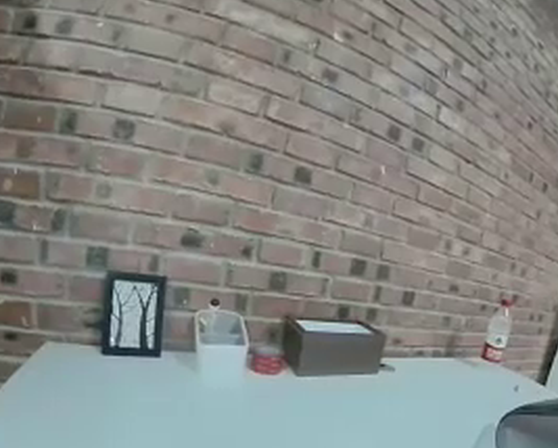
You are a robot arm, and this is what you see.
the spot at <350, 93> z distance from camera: 740 mm
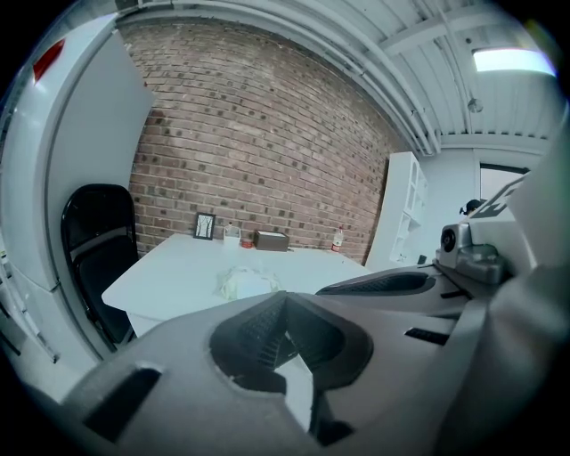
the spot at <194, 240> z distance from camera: 652 mm
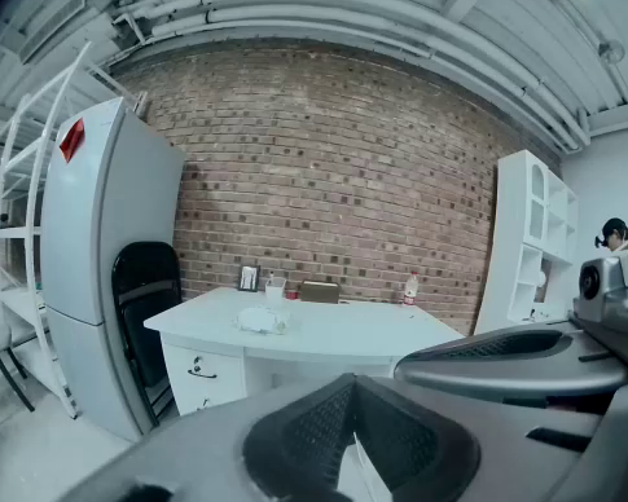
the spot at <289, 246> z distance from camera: 1120 mm
